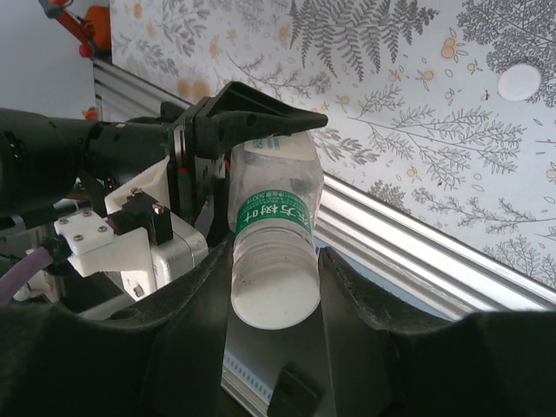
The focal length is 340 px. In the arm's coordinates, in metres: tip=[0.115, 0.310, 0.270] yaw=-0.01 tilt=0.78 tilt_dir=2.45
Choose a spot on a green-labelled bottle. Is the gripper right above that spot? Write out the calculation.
Green-labelled bottle: pixel (274, 217)
Where the gripper would land: (275, 251)
Offset right in the image ≈ -0.011 m
Offset up in the image ≈ 0.008 m
Image right, in the arm's axes = (cos(yaw), sin(yaw)) = (cos(-0.01), sin(-0.01)) = (1.000, -0.010)
Image up, in the arm's axes = (-sin(yaw), cos(yaw)) = (0.010, 1.000)
Move = offset right · image right + offset up · image up = -0.011 · (1.000, -0.010) + 0.008 · (0.010, 1.000) = (-0.011, 0.008) m
Target = tip + move = (0.115, 0.310) + (-0.011, 0.008) = (0.104, 0.318) m
Length of the move = √((-0.011)² + 0.008²) = 0.014 m
Lined up (within 0.02 m)? 0.014 < 0.02, so yes
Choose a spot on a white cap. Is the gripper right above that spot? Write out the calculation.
White cap: pixel (274, 304)
Where the gripper would land: (275, 251)
Offset right in the image ≈ 0.009 m
Offset up in the image ≈ -0.017 m
Image right, in the arm's axes = (cos(yaw), sin(yaw)) = (cos(-0.01), sin(-0.01)) = (1.000, -0.010)
Image up, in the arm's axes = (-sin(yaw), cos(yaw)) = (0.010, 1.000)
Move = offset right · image right + offset up · image up = 0.009 · (1.000, -0.010) + (-0.017) · (0.010, 1.000) = (0.009, -0.017) m
Target = tip + move = (0.115, 0.310) + (0.009, -0.017) = (0.124, 0.293) m
Length of the move = √(0.009² + (-0.017)²) = 0.019 m
Lined up (within 0.02 m)? 0.019 < 0.02, so yes
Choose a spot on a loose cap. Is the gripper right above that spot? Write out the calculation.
Loose cap: pixel (519, 82)
Where the gripper would land: (275, 251)
Offset right in the image ≈ 0.055 m
Offset up in the image ≈ 0.062 m
Image right, in the arm's axes = (cos(yaw), sin(yaw)) = (cos(-0.01), sin(-0.01)) = (1.000, -0.010)
Image up, in the arm's axes = (-sin(yaw), cos(yaw)) = (0.010, 1.000)
Move = offset right · image right + offset up · image up = 0.055 · (1.000, -0.010) + 0.062 · (0.010, 1.000) = (0.056, 0.061) m
Target = tip + move = (0.115, 0.310) + (0.056, 0.061) = (0.171, 0.371) m
Length of the move = √(0.056² + 0.061²) = 0.083 m
Lined up (within 0.02 m)? 0.083 ≥ 0.02, so no
